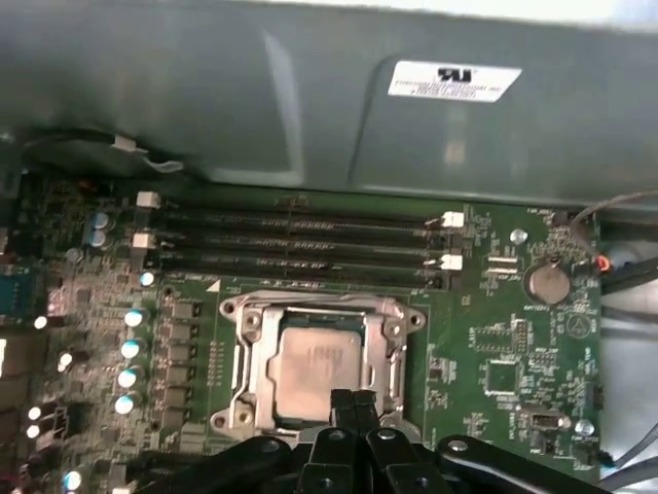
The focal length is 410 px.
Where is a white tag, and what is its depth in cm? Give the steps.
Position in the image: (416, 79)
Opposite edges: (393, 77), (509, 85)
Span in pixels = √((509 − 393)² + (85 − 77)²) = 116 px
Physical span ≈ 3.0 cm
Depth = focal length × physical span / span in pixels = 410 × 3.0 / 116 = 10.6 cm
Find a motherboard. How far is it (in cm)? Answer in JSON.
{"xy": [192, 321], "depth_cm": 20.3}
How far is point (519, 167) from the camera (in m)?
0.16
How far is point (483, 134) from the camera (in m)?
0.13
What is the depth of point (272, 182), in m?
0.21
